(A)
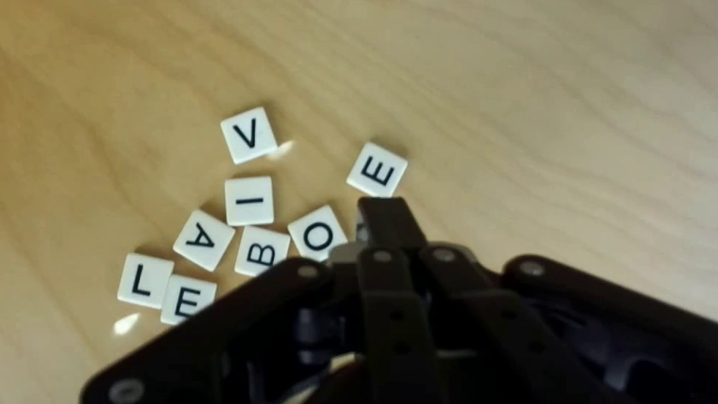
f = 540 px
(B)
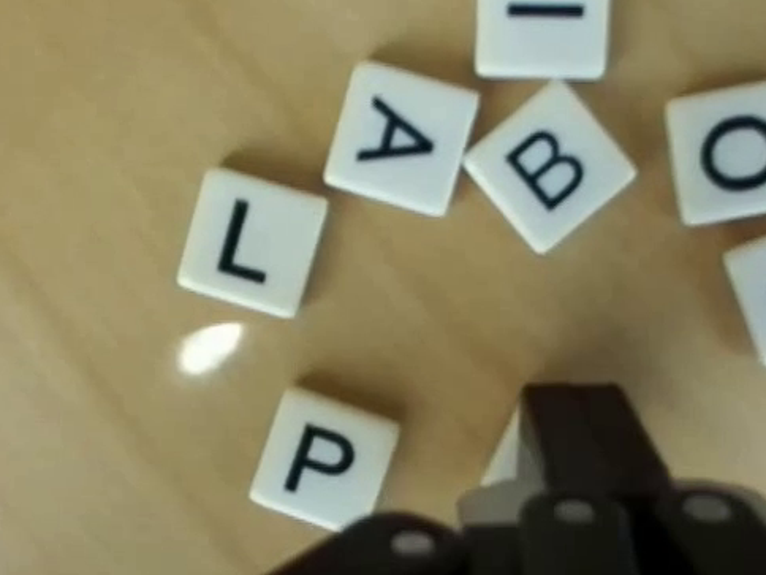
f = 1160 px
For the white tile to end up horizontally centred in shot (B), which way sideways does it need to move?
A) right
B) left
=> B
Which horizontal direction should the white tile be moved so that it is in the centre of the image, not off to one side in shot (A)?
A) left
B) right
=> B
